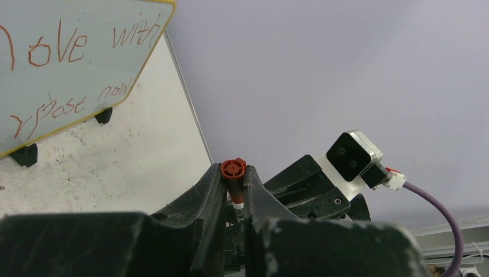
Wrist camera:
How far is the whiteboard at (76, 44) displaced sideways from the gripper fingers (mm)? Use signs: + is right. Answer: -169
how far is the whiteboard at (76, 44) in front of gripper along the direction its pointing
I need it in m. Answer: 0.156
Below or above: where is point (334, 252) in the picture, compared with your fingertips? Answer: below
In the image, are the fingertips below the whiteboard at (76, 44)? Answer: yes
